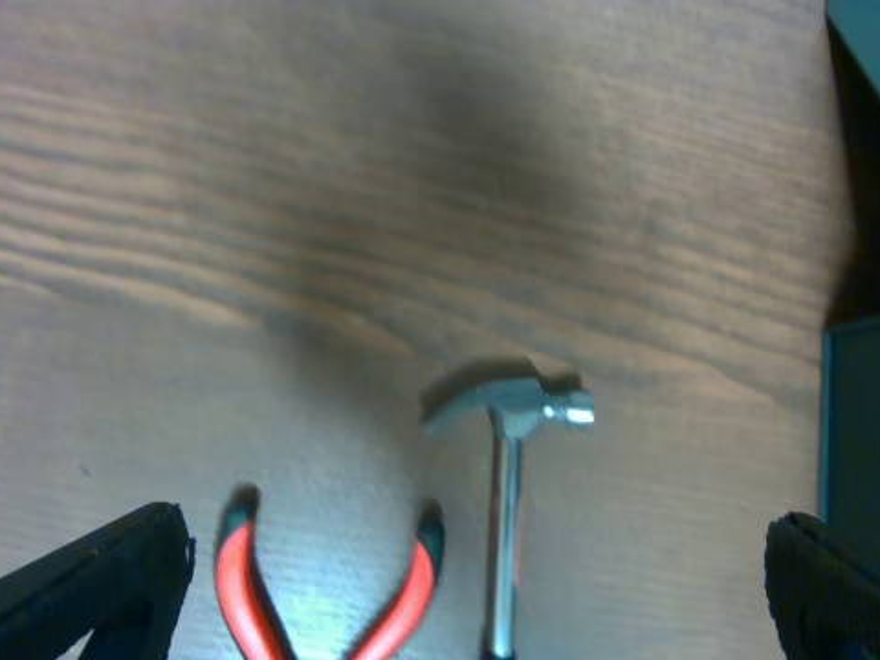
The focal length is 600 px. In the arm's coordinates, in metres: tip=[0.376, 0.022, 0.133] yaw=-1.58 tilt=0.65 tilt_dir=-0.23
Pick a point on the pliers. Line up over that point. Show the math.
Pliers: pixel (246, 605)
Where the gripper would land: (416, 479)
Gap right in the image: about -0.060 m
Gap up in the image: about -0.044 m
Image right, in the arm's axes = (cos(yaw), sin(yaw)) = (cos(-1.58), sin(-1.58)) = (-0.009, -1.000)
Image up, in the arm's axes = (-sin(yaw), cos(yaw)) = (1.000, -0.009)
Move = gap right * image right + gap up * image up = -0.060 * (-0.009, -1.000) + (-0.044) * (1.000, -0.009) = (-0.043, 0.060) m
New position = tip + move = (0.376, 0.022) + (-0.043, 0.060) = (0.333, 0.082) m
Length of the move = sqrt((-0.043)^2 + 0.060^2) = 0.074 m
Lined up before the move (within 0.02 m)? 0.074 >= 0.02, so no
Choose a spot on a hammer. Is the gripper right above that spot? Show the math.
Hammer: pixel (527, 400)
Where the gripper would land: (416, 479)
Gap right in the image: about 0.042 m
Gap up in the image: about 0.031 m
Image right, in the arm's axes = (cos(yaw), sin(yaw)) = (cos(-1.58), sin(-1.58)) = (-0.009, -1.000)
Image up, in the arm's axes = (-sin(yaw), cos(yaw)) = (1.000, -0.009)
Move = gap right * image right + gap up * image up = 0.042 * (-0.009, -1.000) + 0.031 * (1.000, -0.009) = (0.031, -0.042) m
New position = tip + move = (0.376, 0.022) + (0.031, -0.042) = (0.407, -0.020) m
Length of the move = sqrt(0.031^2 + (-0.042)^2) = 0.052 m
Lined up (within 0.02 m)? 0.052 >= 0.02, so no
